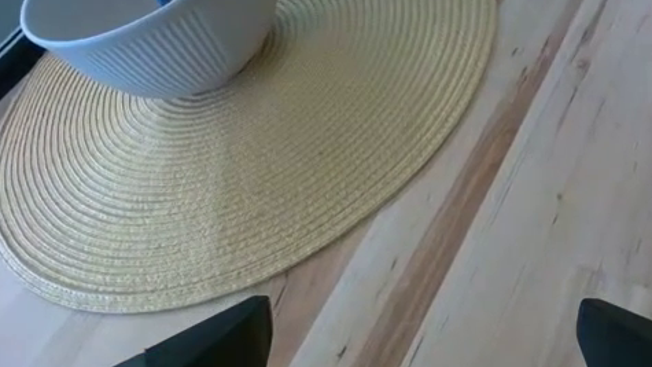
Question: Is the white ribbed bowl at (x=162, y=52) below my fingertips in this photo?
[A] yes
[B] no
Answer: B

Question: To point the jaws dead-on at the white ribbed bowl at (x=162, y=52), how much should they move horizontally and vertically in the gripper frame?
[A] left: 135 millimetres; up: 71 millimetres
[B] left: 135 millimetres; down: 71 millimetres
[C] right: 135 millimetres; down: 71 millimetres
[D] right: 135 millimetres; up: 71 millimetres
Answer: A

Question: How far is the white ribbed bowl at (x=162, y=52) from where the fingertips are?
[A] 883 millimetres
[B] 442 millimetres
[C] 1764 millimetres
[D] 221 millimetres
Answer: D

